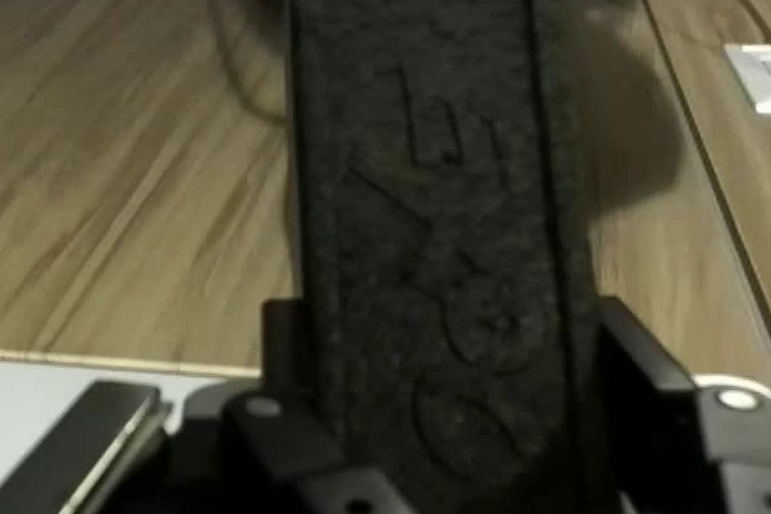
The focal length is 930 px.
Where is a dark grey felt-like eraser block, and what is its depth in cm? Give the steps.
Pixel: (436, 132)
Edge pixels: (299, 258), (585, 231)
Apparent size = √((585 - 299)² + (258 - 231)²) = 287 px
True size ≈ 4.6 cm
Depth = focal length × true size / apparent size = 930 × 4.6 / 287 = 14.9 cm
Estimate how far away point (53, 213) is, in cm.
74.3
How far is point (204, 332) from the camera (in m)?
0.59
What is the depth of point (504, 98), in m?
0.15
